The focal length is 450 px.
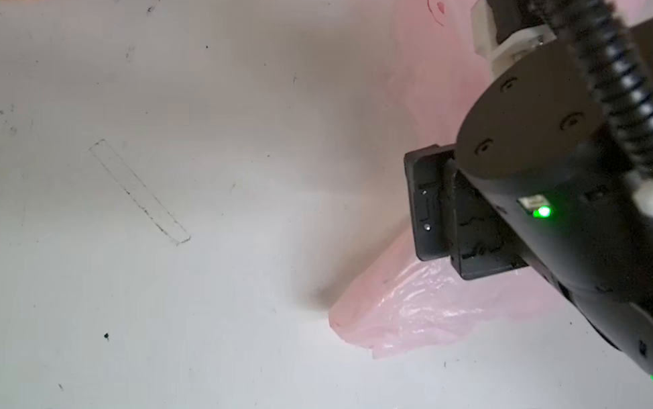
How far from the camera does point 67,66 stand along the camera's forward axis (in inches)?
11.88

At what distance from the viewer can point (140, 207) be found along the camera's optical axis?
30.6cm

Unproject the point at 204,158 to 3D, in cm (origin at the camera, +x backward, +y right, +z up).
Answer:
(-33.3, -9.4, 3.3)

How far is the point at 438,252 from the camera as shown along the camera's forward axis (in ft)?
0.85

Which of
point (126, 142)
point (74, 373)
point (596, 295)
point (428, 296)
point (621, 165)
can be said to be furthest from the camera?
point (428, 296)

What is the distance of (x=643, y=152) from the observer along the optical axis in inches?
3.86

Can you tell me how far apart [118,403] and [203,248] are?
0.10 metres

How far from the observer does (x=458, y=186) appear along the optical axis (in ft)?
0.78

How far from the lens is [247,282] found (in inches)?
12.95

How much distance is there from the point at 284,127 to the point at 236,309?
14.1 cm

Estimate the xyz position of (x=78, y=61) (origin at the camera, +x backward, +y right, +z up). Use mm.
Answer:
(-306, -179, 96)

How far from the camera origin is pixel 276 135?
1.195 feet

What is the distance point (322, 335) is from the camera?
0.35 m

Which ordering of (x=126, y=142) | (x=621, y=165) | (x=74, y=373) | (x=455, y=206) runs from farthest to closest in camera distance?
(x=126, y=142) > (x=74, y=373) > (x=455, y=206) > (x=621, y=165)

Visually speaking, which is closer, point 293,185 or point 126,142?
point 126,142

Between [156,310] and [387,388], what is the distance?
186 mm

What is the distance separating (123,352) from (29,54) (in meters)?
0.20

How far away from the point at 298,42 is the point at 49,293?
0.878 ft

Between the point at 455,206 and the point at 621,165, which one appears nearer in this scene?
the point at 621,165

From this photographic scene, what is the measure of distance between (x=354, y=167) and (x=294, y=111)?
0.226ft

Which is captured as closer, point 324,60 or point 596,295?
point 596,295

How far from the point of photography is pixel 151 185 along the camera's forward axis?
0.31 meters

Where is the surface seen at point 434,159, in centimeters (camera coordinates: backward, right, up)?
(-24.6, 5.7, 2.3)
